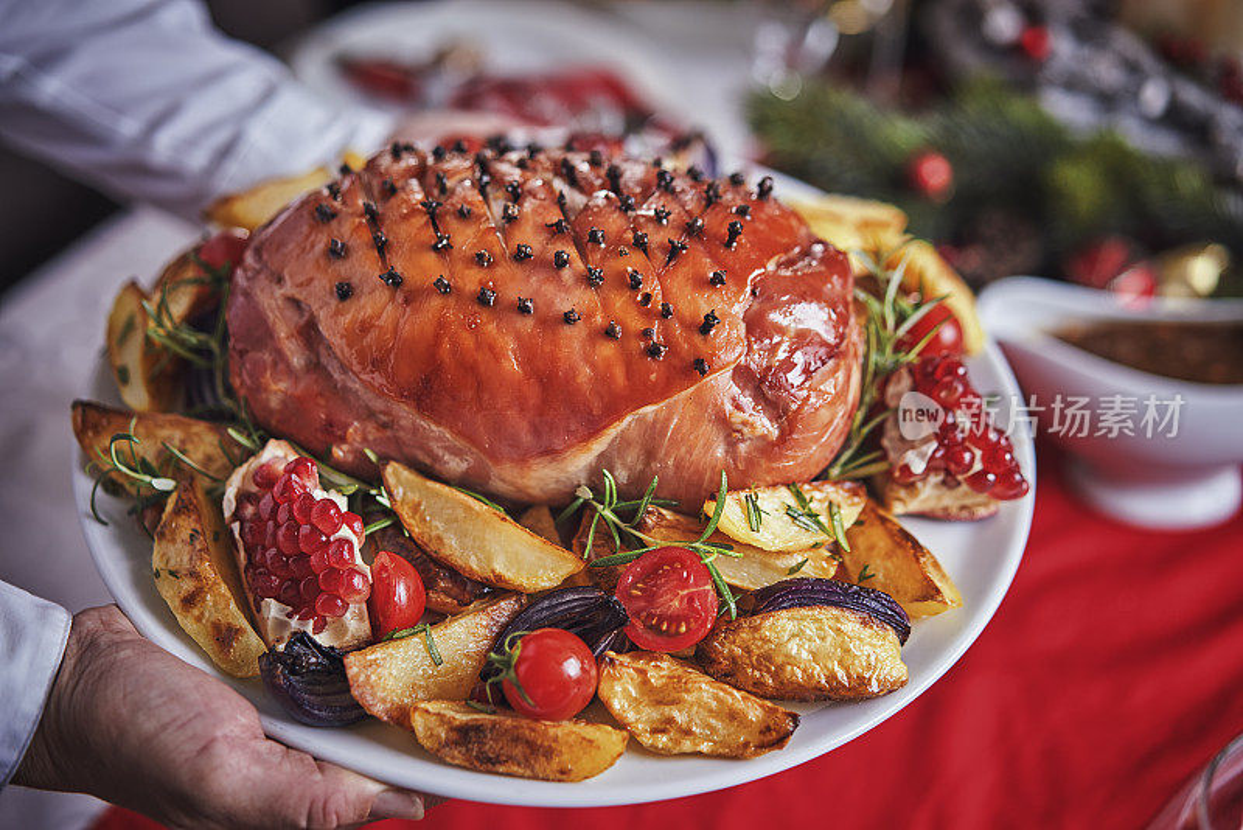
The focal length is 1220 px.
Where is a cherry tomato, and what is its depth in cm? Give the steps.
Position in the image: (667, 599)
Edge pixels: (664, 547), (671, 650)
Span in the image = sqrt((671 - 664)^2 + (650 - 547)^2) = 103 px
Physical span: about 3.2 cm
Depth = focal length * physical span / span in the image = 1220 * 3.2 / 103 = 37.9 cm
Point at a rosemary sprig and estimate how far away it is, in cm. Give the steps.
Position in the image: (880, 361)
Edge pixels: (855, 477), (903, 257)
Span in the image = sqrt((903 - 855)^2 + (477 - 257)^2) = 225 px
Physical span: about 8.7 cm
Depth = focal length * physical span / span in the image = 1220 * 8.7 / 225 = 47.2 cm
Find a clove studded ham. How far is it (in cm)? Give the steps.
Position in the image: (550, 324)
Edge pixels: (229, 300), (858, 347)
Span in the image = sqrt((858 - 229)^2 + (347 - 300)^2) = 631 px
Physical span: about 21.7 cm
Depth = focal length * physical span / span in the image = 1220 * 21.7 / 631 = 42.0 cm
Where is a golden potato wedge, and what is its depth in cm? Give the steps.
Position in the image: (727, 566)
Edge pixels: (575, 538), (836, 566)
Span in the image = sqrt((836 - 575)^2 + (566 - 538)^2) = 262 px
Physical span: about 8.8 cm
Depth = focal length * physical span / span in the image = 1220 * 8.8 / 262 = 41.0 cm
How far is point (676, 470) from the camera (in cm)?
42.2
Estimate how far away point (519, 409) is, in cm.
41.0
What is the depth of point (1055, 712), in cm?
49.5
